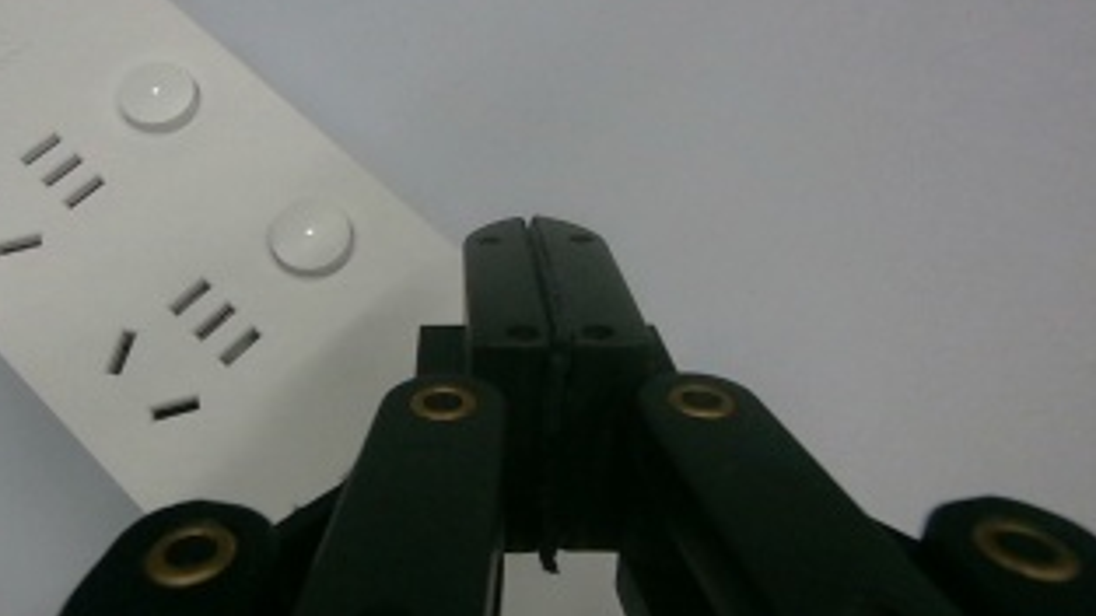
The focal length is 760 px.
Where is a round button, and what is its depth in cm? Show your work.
Pixel: (309, 239)
Edge pixels: (267, 238), (351, 238)
Apparent size = 351 - 267 = 84 px
Physical size ≈ 1.5 cm
Distance = focal length · physical size / apparent size = 760 · 1.5 / 84 = 13.6 cm
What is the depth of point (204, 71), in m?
0.149
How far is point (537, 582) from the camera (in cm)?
11.8
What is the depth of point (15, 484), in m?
0.147
